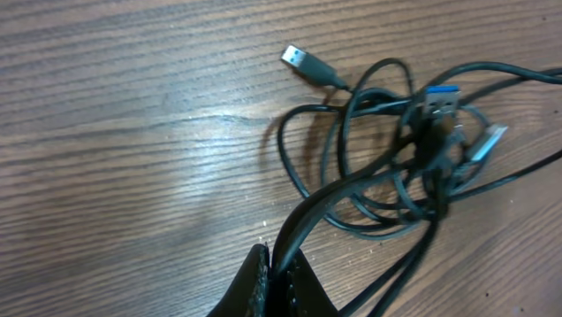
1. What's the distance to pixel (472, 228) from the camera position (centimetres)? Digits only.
28.7
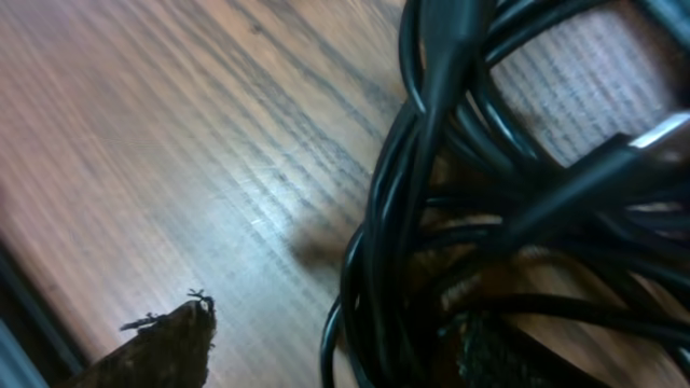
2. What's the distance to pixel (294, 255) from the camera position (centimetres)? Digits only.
12.1
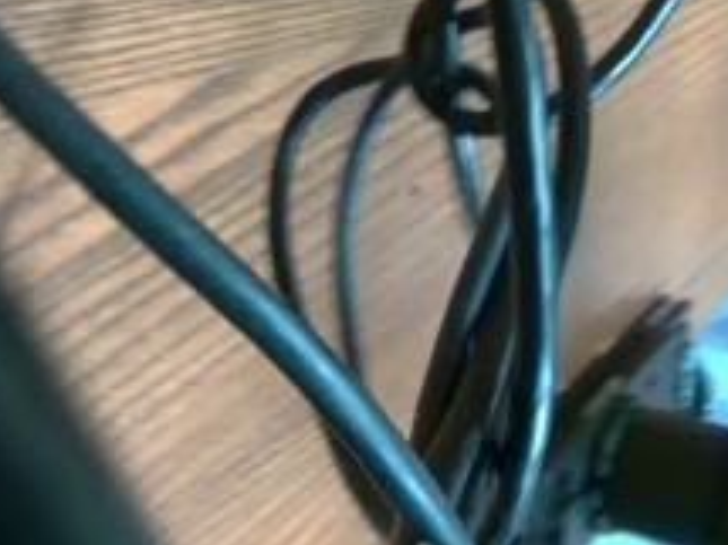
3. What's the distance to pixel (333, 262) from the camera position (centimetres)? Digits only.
36.6
